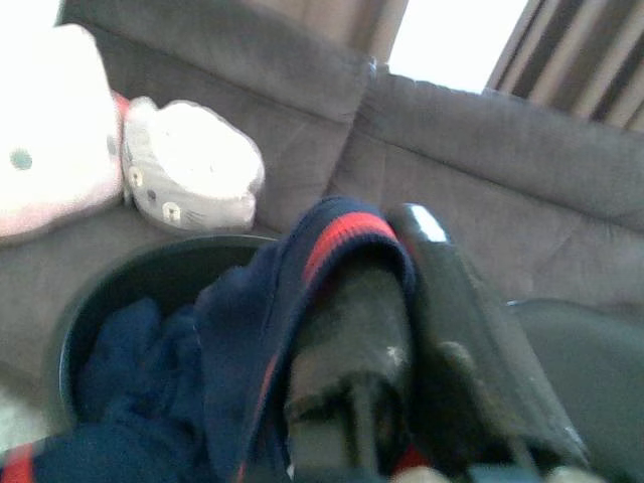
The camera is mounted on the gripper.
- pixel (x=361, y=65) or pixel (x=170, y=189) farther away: pixel (x=361, y=65)
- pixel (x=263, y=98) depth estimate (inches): 40.5
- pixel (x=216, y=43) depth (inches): 39.8
